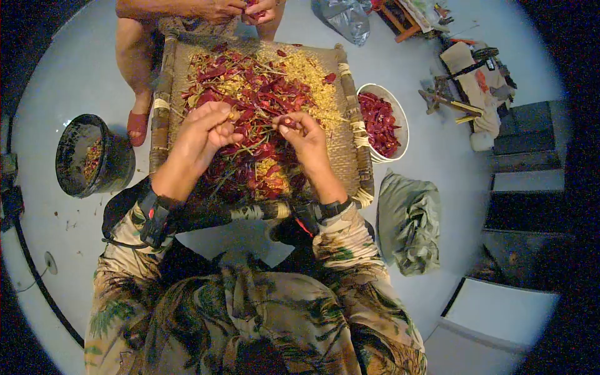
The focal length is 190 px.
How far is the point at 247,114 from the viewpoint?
43.2 cm

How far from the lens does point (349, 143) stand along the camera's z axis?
55.3 centimetres

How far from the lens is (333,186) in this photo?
331 mm

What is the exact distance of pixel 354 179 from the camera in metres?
0.536

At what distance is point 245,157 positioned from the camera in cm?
45.4

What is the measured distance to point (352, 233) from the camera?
33.8cm

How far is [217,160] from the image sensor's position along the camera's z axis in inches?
15.45

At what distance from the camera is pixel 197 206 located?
276 millimetres

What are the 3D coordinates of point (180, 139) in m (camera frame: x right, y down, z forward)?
(-0.146, -0.063, 0.229)

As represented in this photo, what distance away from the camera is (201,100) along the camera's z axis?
0.411 metres
